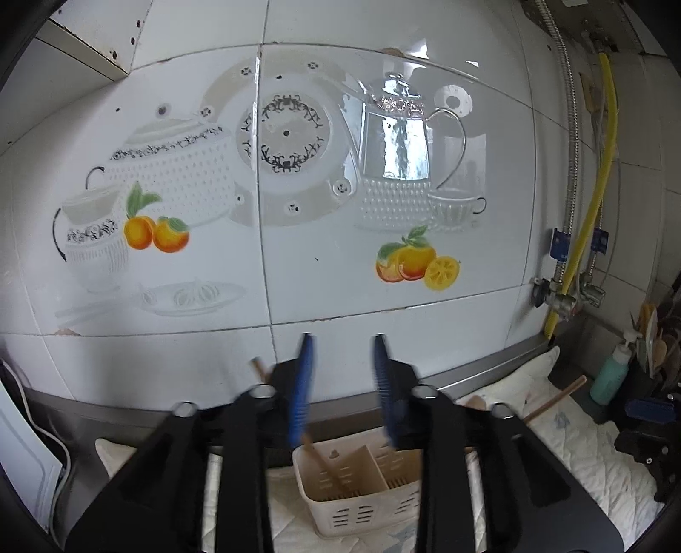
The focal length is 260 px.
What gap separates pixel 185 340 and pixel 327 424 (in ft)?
0.578

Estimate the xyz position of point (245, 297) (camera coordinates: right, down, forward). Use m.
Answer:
(-0.084, 0.019, 0.216)

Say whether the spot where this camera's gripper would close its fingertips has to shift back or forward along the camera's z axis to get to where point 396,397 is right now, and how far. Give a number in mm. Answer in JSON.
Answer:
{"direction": "back", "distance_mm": 55}

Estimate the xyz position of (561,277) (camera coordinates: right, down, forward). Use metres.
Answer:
(0.320, 0.003, 0.288)

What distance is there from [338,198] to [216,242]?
10.6 cm

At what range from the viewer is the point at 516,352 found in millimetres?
344

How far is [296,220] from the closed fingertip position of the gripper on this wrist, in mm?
116

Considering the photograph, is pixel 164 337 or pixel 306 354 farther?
pixel 164 337

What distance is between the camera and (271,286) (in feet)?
0.719

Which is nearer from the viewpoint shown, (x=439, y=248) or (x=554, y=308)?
(x=439, y=248)

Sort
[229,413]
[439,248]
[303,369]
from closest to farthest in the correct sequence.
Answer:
1. [229,413]
2. [303,369]
3. [439,248]

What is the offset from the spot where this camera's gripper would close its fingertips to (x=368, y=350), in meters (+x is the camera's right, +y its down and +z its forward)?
(0.027, 0.045, 0.140)

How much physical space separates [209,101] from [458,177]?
0.778 ft

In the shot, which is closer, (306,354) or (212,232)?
(306,354)

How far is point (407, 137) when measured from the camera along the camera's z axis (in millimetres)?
206

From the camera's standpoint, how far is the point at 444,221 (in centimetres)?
24.4

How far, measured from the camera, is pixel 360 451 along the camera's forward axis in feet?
0.671

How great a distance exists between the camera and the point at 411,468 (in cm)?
24.2

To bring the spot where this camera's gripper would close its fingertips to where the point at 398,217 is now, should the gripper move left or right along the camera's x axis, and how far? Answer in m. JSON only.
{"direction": "right", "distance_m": 0.050}

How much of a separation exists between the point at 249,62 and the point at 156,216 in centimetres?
14.7

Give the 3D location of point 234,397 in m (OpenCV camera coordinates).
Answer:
(-0.119, 0.133, 0.247)

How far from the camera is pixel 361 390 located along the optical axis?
0.289 metres

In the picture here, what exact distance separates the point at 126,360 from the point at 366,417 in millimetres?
280

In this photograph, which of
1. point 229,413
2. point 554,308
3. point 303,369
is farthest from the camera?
point 554,308

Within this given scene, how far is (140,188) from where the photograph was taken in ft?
0.521

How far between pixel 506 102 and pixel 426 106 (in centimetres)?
12.7

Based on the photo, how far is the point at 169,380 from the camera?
0.722ft
